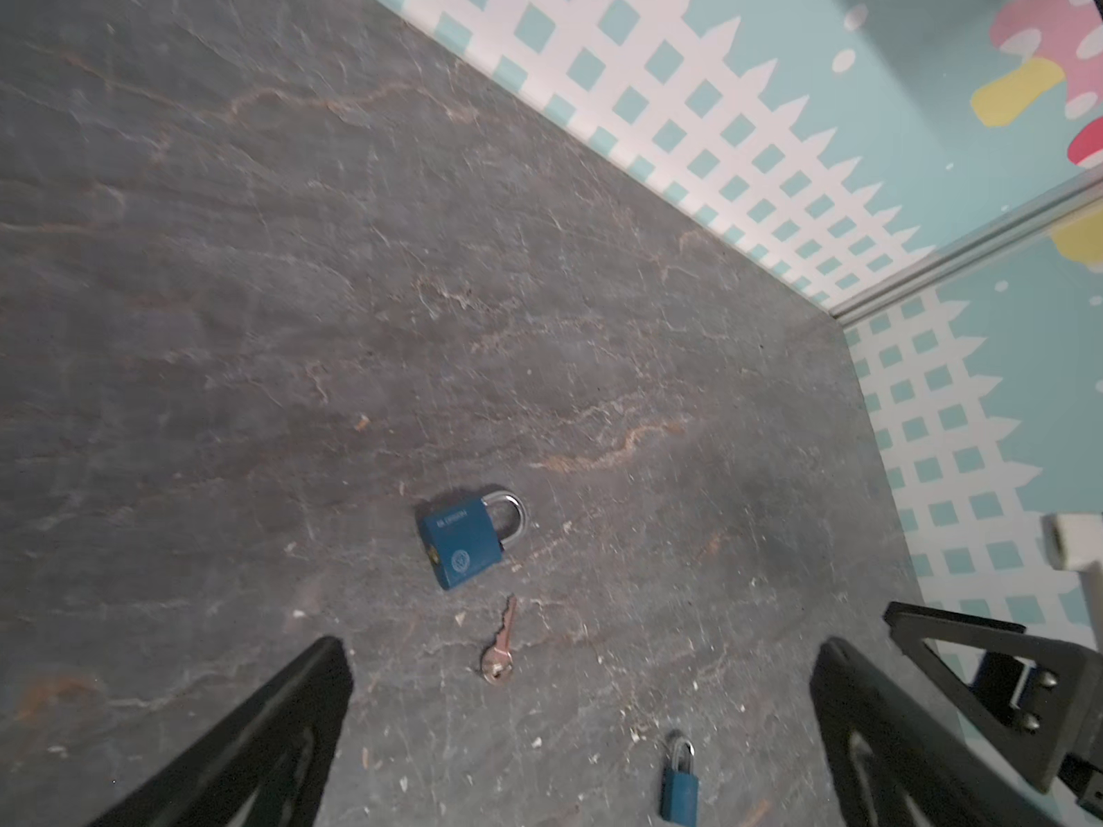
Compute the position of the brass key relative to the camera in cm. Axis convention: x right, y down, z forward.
(-4.2, 12.6, 25.6)

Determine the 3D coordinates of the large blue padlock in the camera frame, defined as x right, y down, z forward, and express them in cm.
(-6.1, 6.8, 25.3)

